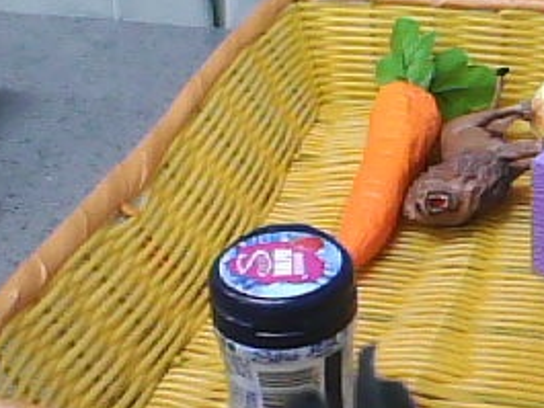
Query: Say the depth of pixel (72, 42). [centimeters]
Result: 76.4
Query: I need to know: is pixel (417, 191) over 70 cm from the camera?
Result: no
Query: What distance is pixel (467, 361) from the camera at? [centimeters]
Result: 40.6
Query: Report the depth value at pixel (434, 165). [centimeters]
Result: 52.1
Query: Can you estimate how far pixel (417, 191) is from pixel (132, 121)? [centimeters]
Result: 22.3
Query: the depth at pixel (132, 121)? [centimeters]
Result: 63.6
